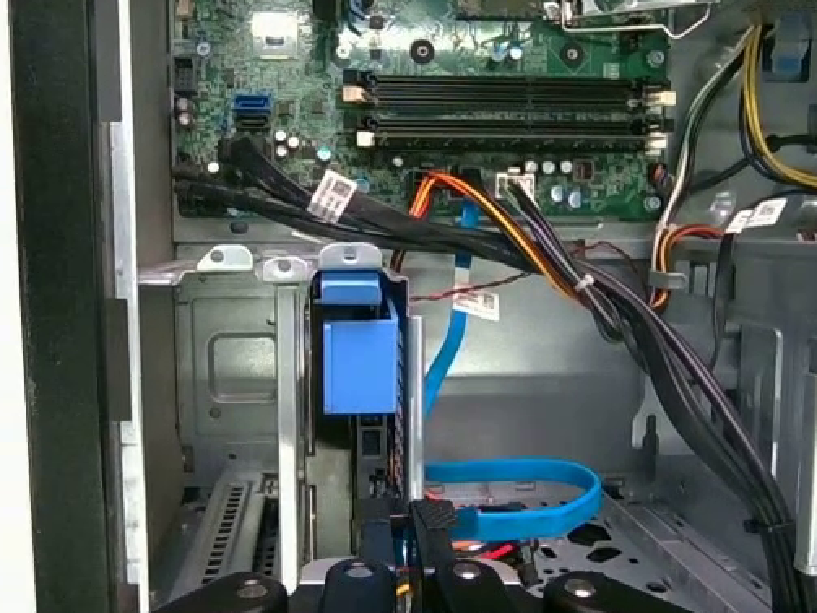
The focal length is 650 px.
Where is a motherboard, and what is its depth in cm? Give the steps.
Position in the image: (366, 28)
Edges: (172, 52), (666, 52)
Size in pixels = 666 − 172 = 494 px
Physical size ≈ 24.3 cm
Distance from the camera = focal length × physical size ÷ size in pixels = 650 × 24.3 ÷ 494 = 32.0 cm
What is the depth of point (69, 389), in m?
0.160
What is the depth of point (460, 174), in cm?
29.7
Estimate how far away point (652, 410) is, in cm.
29.2
